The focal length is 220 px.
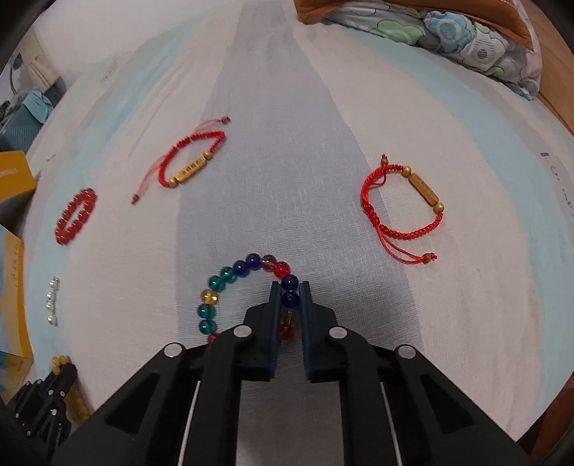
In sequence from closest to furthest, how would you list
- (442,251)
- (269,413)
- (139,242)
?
(269,413)
(442,251)
(139,242)

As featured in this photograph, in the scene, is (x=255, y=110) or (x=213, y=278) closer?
(x=213, y=278)

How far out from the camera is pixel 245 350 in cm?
7.1

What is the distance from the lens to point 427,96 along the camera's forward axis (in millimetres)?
214

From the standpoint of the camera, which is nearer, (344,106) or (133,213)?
(133,213)

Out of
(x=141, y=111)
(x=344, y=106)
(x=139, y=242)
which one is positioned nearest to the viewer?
(x=139, y=242)

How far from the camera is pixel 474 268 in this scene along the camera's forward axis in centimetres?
11.9

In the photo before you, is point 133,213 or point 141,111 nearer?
point 133,213

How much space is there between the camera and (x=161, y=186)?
0.17 meters

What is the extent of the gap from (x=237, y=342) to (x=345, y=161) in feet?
0.49

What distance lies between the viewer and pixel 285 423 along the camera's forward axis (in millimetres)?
95

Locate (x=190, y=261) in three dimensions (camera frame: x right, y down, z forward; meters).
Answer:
(-0.066, 0.019, 0.141)

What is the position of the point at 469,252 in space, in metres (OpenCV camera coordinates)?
(0.135, 0.015, 0.125)

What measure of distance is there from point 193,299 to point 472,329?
0.625ft

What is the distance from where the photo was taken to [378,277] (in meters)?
0.13

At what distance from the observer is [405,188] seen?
0.15m

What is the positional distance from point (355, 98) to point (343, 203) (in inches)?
5.78

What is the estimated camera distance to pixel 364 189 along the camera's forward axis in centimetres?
14.7

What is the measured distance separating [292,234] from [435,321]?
0.11 m

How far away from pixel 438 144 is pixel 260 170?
6.88 inches

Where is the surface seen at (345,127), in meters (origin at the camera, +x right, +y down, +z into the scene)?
(0.053, -0.098, 0.185)

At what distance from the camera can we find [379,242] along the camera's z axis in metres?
0.14
